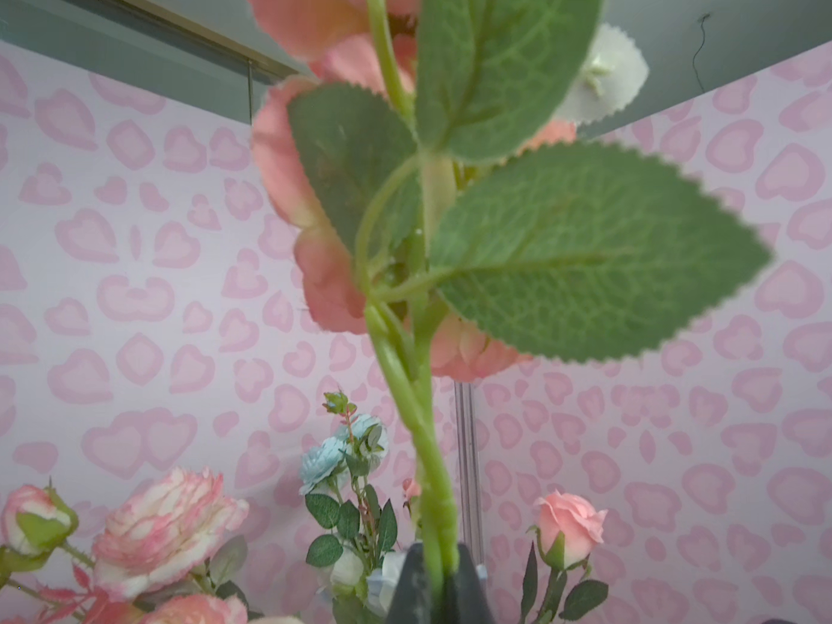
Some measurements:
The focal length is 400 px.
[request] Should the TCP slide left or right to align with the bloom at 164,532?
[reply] Left
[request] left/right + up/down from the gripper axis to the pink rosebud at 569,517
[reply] 11cm right; 20cm down
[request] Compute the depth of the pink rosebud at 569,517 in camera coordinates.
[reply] 34cm
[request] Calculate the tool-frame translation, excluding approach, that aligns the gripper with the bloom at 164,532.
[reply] 14cm left; 9cm down
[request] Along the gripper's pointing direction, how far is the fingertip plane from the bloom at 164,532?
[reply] 8cm
